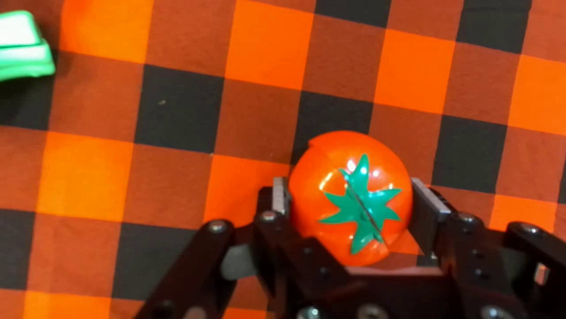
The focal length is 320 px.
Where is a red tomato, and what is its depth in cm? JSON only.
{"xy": [310, 190], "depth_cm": 14.5}
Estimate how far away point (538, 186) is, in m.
0.196
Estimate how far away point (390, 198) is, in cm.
14.6
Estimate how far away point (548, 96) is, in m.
0.194
